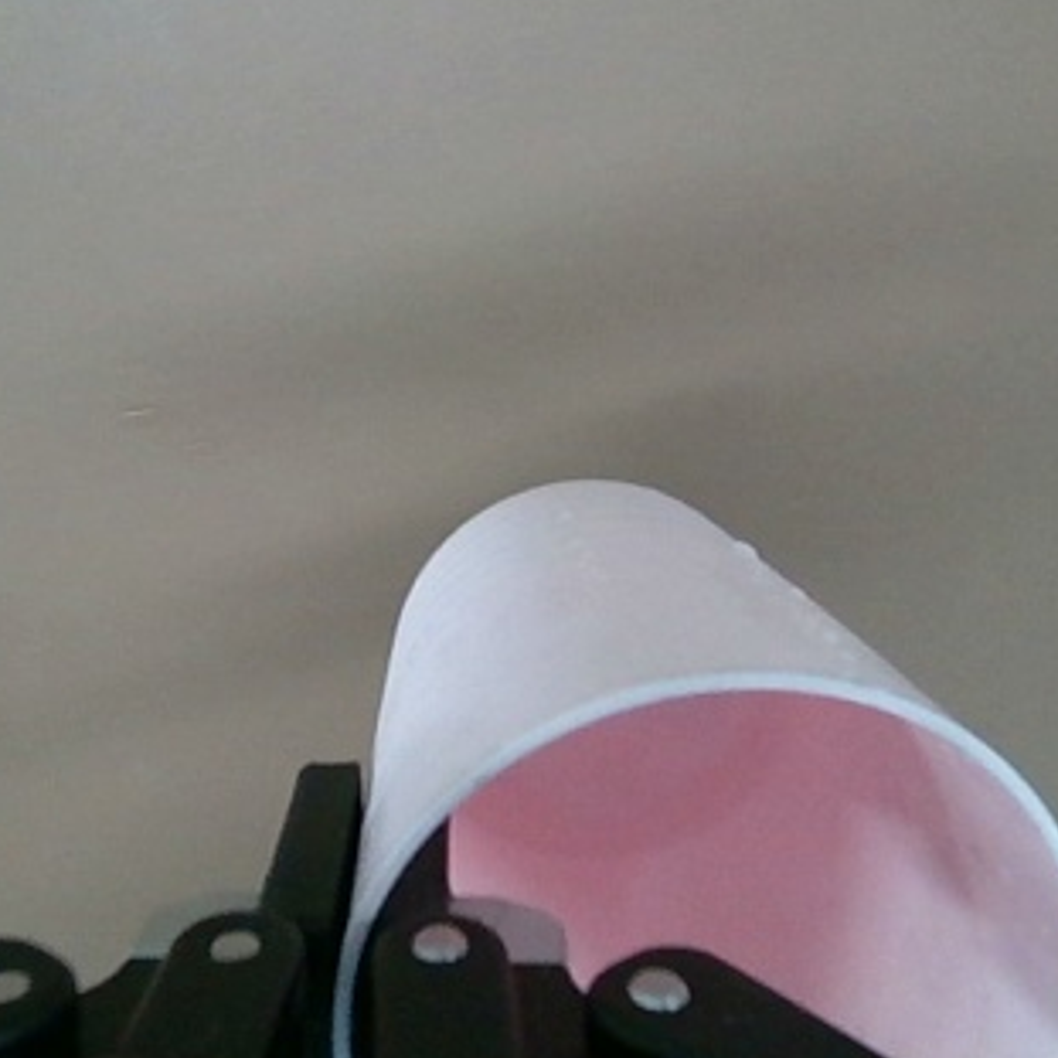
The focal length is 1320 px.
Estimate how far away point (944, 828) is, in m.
0.158
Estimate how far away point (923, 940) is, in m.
0.157
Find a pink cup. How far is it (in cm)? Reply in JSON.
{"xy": [665, 756], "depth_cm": 20.9}
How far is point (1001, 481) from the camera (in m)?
0.365
